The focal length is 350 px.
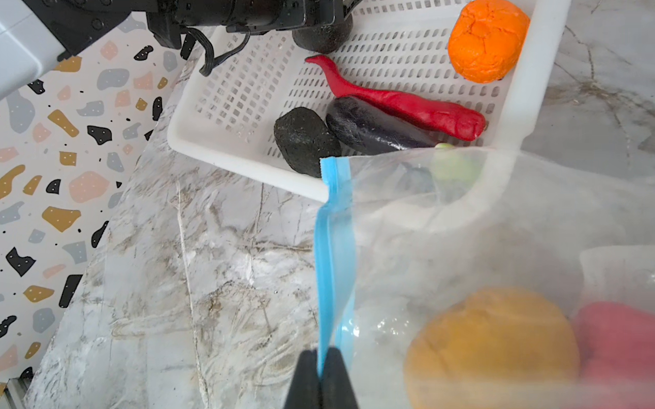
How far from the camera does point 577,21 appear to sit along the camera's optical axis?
28.3cm

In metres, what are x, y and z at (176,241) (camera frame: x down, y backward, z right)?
(0.045, -0.475, -0.206)

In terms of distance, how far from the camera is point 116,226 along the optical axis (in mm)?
577

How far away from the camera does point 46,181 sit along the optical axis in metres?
0.576

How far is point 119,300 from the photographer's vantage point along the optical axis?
0.498 m

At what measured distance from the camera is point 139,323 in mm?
459

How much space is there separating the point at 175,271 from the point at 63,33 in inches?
12.55

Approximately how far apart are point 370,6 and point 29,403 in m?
0.711

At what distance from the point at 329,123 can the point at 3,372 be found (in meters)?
0.668

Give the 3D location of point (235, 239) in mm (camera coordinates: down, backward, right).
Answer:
(36, -415, -110)

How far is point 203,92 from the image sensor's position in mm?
386

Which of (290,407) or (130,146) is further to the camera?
(130,146)

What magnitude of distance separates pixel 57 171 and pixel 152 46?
0.921ft

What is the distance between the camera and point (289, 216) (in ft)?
1.252

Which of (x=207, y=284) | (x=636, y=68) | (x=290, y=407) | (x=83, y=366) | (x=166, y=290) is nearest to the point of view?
(x=290, y=407)

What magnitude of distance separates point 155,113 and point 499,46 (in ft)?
2.141

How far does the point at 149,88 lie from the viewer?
0.674 meters

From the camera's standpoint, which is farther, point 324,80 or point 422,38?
point 324,80

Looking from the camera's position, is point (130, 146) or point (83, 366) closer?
point (83, 366)

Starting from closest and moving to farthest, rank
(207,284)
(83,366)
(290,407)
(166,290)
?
(290,407) → (207,284) → (166,290) → (83,366)

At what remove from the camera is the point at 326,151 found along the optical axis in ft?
1.070

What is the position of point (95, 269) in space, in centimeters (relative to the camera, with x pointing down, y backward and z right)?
(9.6, -56.7, -37.7)

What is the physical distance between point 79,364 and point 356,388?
0.460 m
